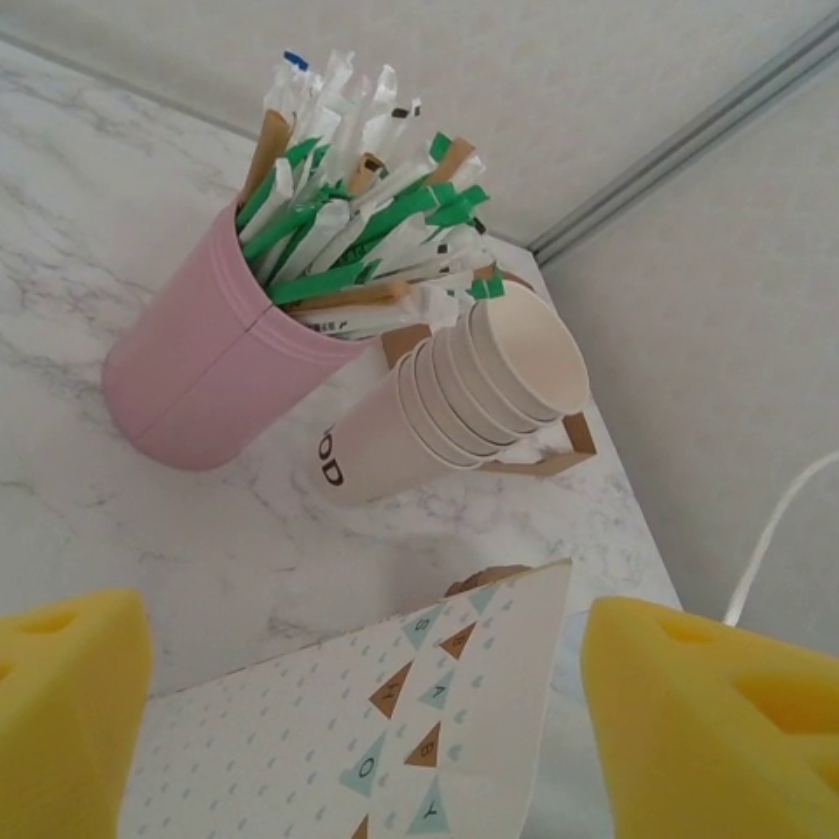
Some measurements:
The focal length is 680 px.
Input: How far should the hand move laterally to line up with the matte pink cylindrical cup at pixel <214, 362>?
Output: left: 8.0 cm
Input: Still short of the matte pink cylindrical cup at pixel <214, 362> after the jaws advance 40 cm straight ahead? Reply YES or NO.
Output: NO
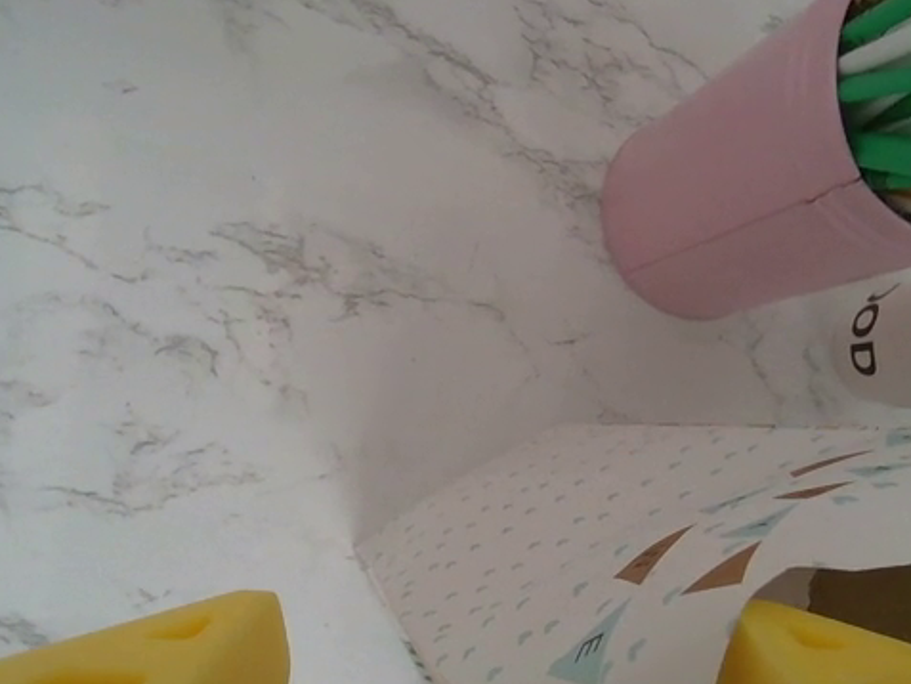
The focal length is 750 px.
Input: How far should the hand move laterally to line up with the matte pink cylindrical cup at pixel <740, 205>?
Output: right: 8.6 cm
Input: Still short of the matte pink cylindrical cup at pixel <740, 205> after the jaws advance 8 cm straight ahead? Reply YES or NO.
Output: YES
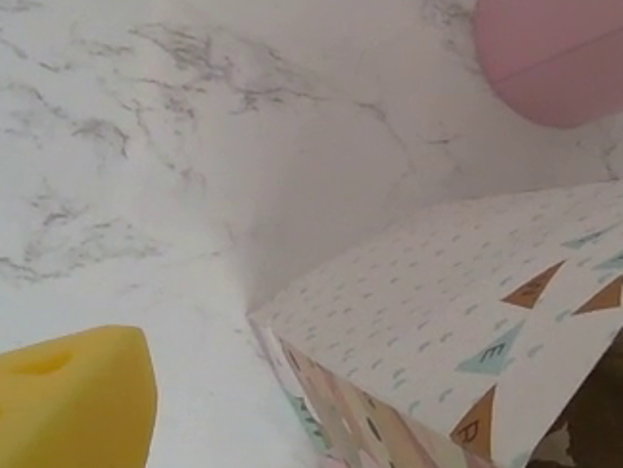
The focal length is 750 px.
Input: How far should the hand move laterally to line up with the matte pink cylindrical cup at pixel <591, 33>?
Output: right: 8.3 cm
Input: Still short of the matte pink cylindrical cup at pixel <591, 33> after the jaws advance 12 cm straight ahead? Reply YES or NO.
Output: YES
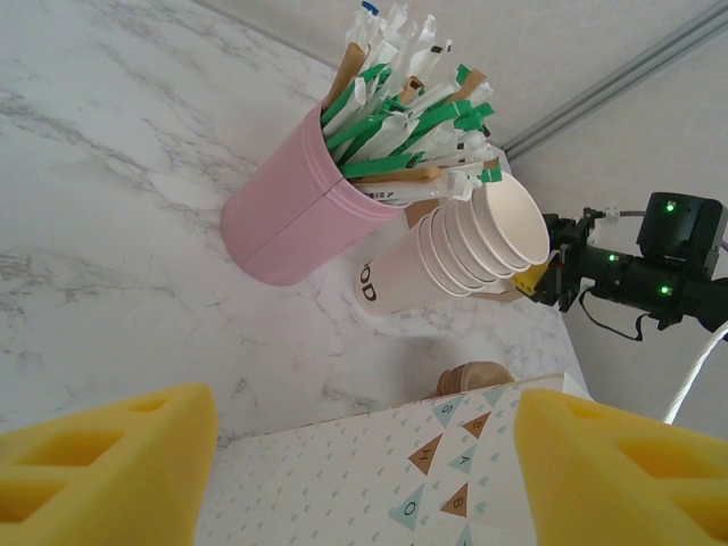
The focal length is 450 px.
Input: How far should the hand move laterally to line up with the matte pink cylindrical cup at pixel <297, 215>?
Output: left: 5.4 cm
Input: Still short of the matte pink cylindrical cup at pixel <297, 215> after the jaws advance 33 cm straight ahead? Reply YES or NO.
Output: NO
